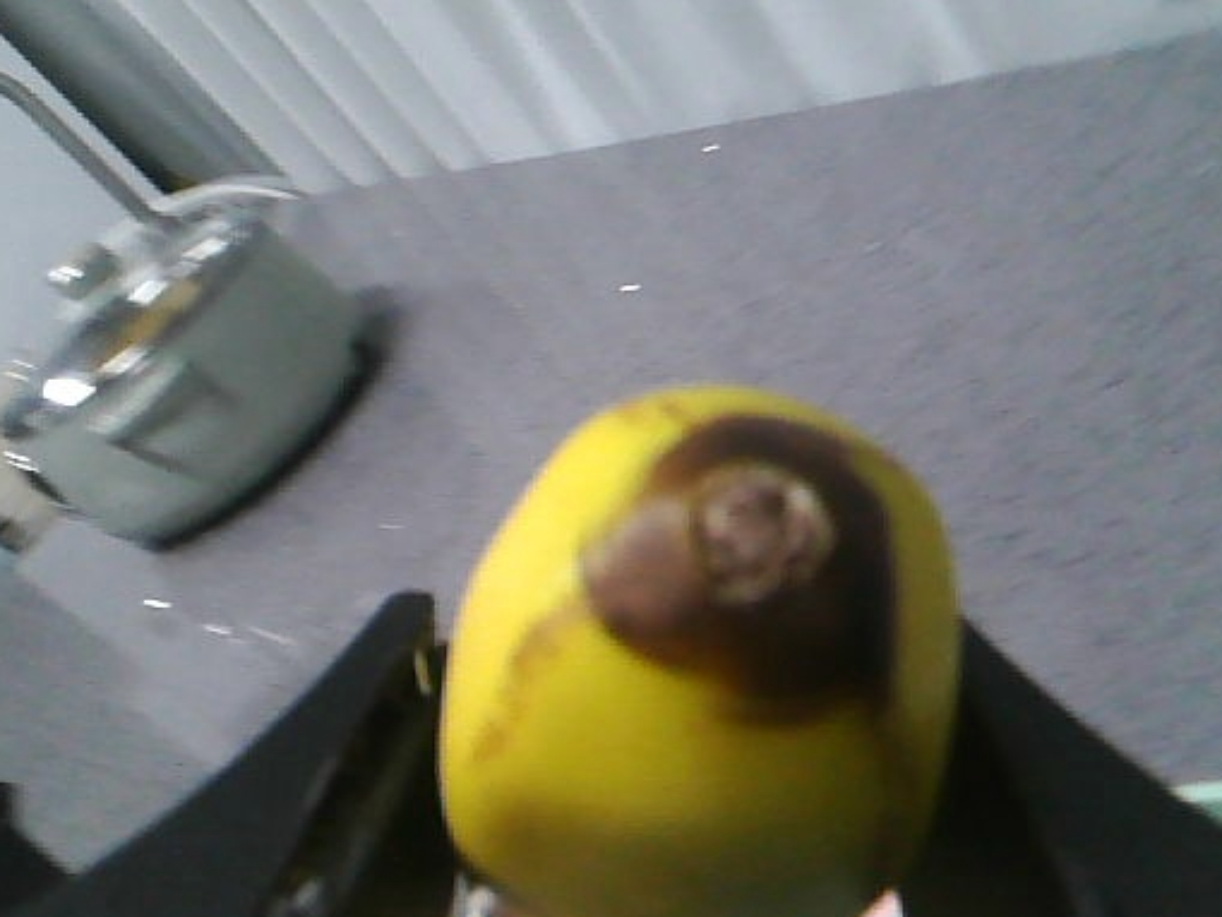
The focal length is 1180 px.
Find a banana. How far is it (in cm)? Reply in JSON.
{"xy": [699, 699], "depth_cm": 7.0}
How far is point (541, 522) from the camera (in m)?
0.081
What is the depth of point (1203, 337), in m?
0.456
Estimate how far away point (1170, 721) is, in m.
0.355
